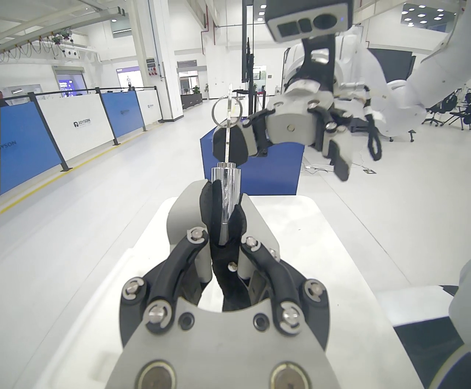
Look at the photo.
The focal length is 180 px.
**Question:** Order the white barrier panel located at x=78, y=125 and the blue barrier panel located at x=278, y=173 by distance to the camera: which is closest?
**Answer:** The blue barrier panel is nearer.

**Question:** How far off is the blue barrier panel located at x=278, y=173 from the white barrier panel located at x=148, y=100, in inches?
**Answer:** Close to 223.7 in.

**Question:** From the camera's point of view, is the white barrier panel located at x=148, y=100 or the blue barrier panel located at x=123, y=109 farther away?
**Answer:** My answer is the white barrier panel.

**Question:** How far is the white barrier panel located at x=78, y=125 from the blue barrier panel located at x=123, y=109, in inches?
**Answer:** roughly 53.8 in

